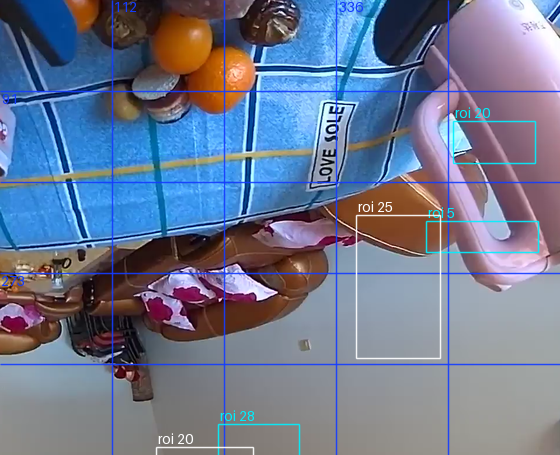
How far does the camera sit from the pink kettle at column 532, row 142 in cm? 21.2 cm.
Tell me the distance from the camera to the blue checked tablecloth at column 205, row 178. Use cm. 30.4 cm.
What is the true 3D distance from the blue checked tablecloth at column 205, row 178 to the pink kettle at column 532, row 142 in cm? 27.1 cm.
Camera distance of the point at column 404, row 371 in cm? 215.7 cm.
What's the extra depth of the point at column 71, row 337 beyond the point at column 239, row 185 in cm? 316.4 cm.
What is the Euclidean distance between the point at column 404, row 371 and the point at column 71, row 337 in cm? 344.4 cm.
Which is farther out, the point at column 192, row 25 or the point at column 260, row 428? The point at column 260, row 428.
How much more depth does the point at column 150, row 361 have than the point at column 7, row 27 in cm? 381.3 cm.
